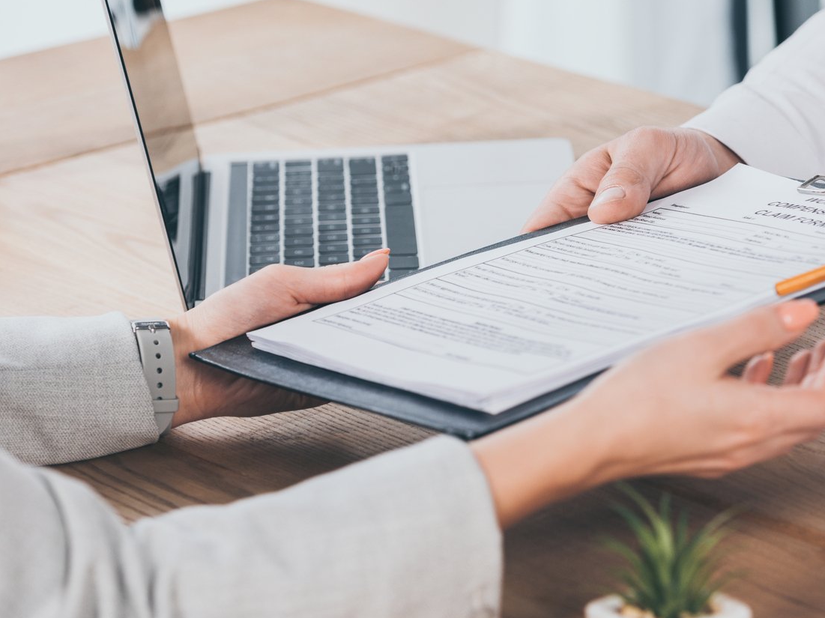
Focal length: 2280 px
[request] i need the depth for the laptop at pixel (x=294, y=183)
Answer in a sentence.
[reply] The laptop at pixel (x=294, y=183) has a depth from the camera of 132.1 centimeters.
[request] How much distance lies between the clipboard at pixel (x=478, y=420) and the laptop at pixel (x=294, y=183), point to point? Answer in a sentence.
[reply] In the real scene, the clipboard at pixel (x=478, y=420) and the laptop at pixel (x=294, y=183) are separated by 42.1 centimeters, point to point.
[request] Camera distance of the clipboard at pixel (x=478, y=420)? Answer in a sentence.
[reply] The camera is separated from the clipboard at pixel (x=478, y=420) by 92.9 centimeters.
